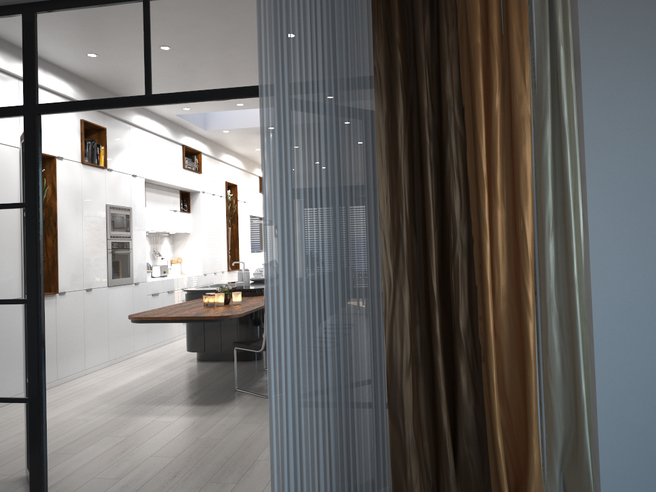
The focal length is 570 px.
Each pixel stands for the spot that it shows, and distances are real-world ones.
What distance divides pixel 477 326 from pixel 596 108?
1.03 metres

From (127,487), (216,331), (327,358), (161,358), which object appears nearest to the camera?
(327,358)

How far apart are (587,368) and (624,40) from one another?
1.35 m

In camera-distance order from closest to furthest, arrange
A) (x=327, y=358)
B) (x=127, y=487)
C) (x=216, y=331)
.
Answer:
(x=327, y=358) < (x=127, y=487) < (x=216, y=331)

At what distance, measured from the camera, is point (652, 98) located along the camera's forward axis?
2.32 m

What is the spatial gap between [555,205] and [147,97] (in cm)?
204

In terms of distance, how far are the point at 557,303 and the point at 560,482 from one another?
28.3 inches

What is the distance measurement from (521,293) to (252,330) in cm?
485

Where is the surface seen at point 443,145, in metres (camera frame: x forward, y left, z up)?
(2.34, -0.48, 0.35)

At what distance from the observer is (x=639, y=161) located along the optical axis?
91.3 inches

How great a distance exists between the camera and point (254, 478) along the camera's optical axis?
332cm

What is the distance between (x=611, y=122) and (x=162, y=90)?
6.96ft

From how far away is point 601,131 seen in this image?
235 centimetres

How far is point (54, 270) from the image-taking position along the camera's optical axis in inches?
233

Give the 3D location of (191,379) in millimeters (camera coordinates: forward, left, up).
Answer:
(5968, 1431, -1560)

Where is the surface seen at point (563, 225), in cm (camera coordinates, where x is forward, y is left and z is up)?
(229, -95, 2)

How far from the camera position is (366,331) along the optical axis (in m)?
2.44

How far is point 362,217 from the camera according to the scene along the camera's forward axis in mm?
2454

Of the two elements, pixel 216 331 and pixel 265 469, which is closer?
pixel 265 469

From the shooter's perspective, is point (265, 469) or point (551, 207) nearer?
point (551, 207)

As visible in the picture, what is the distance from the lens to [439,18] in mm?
2359

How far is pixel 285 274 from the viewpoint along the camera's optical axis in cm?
251

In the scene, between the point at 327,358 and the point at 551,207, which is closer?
the point at 551,207
